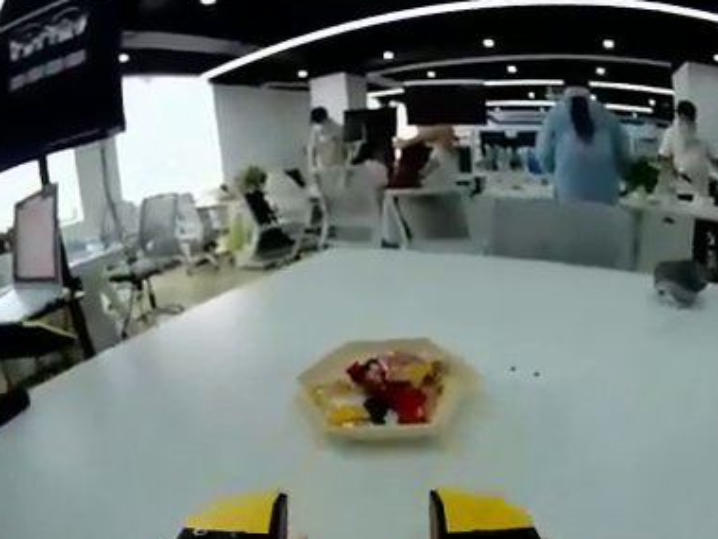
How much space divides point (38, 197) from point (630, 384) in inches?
47.62

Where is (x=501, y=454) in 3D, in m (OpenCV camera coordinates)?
(0.143, 0.183, 0.351)

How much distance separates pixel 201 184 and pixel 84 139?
512.7 centimetres

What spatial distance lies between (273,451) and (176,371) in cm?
27.4

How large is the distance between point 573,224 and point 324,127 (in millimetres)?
3906

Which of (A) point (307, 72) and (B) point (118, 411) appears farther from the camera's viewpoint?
(A) point (307, 72)

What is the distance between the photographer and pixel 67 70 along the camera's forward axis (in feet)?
1.935

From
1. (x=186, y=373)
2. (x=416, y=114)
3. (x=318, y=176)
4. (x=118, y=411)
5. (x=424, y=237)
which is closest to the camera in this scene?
(x=118, y=411)

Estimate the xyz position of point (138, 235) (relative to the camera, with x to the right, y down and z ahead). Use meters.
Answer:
(-1.710, -0.297, 2.782)

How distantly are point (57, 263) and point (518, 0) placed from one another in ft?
13.352

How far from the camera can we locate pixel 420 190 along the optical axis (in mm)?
1859

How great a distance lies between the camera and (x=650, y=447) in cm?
30.9

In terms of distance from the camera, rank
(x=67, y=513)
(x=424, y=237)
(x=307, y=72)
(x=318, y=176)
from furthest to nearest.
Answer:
(x=307, y=72) → (x=318, y=176) → (x=424, y=237) → (x=67, y=513)

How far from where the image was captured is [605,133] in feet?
6.315

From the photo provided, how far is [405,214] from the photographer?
208.6 centimetres

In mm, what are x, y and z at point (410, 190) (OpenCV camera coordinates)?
(248, -384, 1893)

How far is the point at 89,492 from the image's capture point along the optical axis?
30.7 cm

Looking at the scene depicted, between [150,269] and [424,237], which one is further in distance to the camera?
[150,269]

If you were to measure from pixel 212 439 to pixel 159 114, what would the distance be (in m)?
5.567

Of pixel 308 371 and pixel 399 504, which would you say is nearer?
pixel 399 504

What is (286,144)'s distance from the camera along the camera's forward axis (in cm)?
649.8

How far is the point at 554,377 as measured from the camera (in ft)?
1.551

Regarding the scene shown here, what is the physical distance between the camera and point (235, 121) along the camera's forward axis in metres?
5.732
